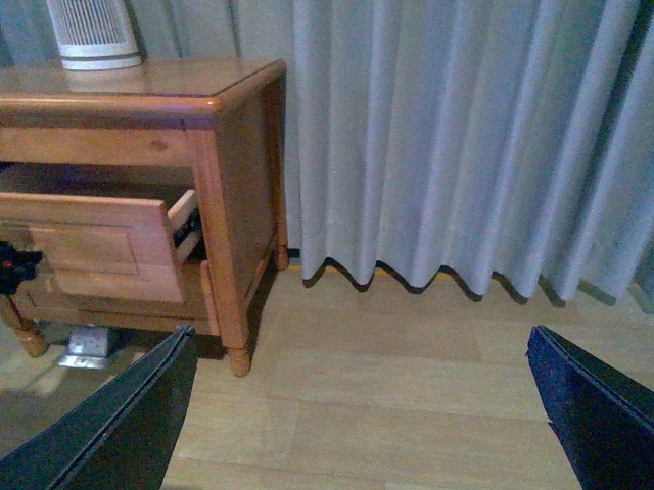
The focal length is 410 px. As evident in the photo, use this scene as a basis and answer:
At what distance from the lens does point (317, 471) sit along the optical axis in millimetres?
620

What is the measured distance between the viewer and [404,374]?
783mm

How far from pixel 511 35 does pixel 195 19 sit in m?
0.578

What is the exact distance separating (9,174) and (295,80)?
1.820 feet

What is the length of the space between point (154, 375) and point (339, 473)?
0.628 metres

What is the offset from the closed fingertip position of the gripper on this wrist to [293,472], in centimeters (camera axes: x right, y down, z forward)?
(-5.9, 31.8, 51.7)

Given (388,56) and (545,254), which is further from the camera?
(545,254)

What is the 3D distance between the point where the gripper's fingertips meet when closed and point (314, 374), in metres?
0.713

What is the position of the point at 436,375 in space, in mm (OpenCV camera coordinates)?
(211, 242, 782)

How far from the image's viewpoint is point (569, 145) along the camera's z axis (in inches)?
29.11

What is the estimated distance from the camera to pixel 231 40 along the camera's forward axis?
779 millimetres

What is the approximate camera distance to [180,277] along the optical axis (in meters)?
0.584

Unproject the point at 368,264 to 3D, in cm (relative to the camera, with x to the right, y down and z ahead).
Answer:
(9.6, 3.5, 95.4)

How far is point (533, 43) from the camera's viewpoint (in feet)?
2.196

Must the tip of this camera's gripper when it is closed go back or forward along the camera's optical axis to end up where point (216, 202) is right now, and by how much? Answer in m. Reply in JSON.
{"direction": "forward", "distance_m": 0.447}

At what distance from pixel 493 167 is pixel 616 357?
1.532 feet

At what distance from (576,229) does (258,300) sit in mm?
725

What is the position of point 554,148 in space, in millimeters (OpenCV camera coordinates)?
(444, -198, 789)

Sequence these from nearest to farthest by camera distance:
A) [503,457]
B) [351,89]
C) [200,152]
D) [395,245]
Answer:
[200,152]
[503,457]
[351,89]
[395,245]

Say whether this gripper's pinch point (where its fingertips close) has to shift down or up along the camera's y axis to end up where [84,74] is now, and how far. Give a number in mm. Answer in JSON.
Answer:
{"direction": "up", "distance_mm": 297}

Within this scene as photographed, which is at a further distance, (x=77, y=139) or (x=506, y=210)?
(x=506, y=210)

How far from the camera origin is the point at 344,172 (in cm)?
87.3

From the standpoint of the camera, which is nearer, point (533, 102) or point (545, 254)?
point (533, 102)

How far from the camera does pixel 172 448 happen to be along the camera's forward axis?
0.089 metres

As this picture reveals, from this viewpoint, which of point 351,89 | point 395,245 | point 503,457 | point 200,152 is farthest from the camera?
point 395,245

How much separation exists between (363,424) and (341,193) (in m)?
0.471

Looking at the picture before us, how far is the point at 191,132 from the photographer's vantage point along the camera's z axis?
1.667 ft
